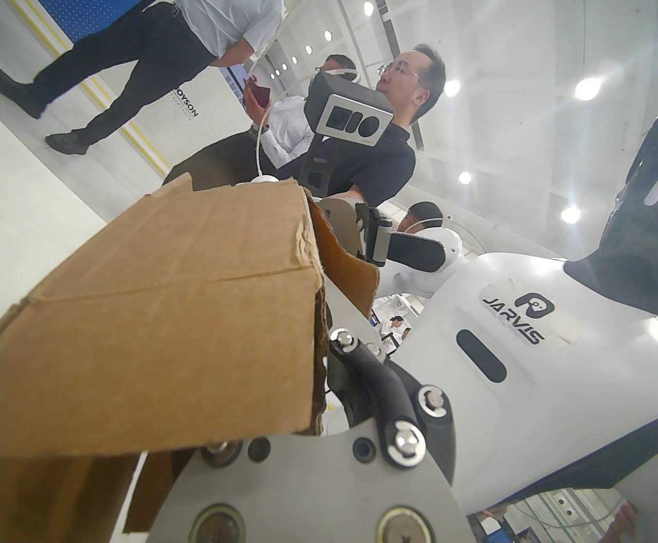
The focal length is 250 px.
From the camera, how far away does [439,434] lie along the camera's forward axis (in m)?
0.06

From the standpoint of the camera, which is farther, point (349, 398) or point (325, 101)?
point (325, 101)

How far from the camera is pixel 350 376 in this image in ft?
0.27

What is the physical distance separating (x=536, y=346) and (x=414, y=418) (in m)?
0.26

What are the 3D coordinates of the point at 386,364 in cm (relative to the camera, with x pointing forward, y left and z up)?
(8.4, -2.5, -3.0)

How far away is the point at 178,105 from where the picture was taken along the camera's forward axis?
7.541 feet

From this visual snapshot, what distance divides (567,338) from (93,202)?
2024mm

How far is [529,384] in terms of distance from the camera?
225 mm

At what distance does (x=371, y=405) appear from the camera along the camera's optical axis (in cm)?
7.1

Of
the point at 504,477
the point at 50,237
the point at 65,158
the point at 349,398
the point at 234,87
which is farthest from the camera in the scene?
the point at 234,87

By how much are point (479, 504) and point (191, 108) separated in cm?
314.4

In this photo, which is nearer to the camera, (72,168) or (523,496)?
(523,496)

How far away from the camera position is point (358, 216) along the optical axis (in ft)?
0.64

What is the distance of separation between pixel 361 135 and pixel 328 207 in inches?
2.63

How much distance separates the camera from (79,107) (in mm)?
1741

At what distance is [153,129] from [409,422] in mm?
3232

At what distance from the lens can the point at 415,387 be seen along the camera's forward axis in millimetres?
76

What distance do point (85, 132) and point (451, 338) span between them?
214.1 cm

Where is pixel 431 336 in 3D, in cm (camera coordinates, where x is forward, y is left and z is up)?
(33.3, -15.9, -8.2)

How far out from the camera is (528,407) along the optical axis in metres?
0.22

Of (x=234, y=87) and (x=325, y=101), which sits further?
(x=234, y=87)

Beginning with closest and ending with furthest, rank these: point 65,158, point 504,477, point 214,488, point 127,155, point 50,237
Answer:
1. point 214,488
2. point 504,477
3. point 50,237
4. point 65,158
5. point 127,155

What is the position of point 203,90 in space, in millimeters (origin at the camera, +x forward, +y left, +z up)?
(2261, 1064, 1774)
